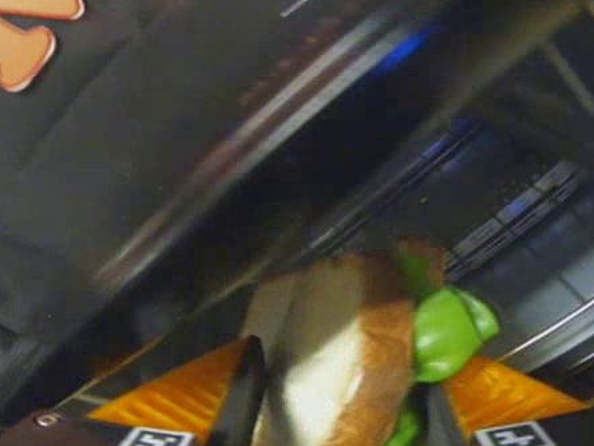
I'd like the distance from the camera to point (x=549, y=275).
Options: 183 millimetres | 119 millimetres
183 millimetres
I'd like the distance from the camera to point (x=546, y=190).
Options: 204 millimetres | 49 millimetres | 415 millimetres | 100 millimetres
204 millimetres
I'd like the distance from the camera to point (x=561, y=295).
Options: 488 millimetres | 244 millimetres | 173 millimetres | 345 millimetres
173 millimetres
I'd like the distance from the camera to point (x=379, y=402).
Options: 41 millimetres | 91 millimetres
91 millimetres
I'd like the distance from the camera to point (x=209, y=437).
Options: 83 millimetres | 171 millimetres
83 millimetres
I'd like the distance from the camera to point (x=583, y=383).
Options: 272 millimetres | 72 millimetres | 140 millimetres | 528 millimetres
140 millimetres
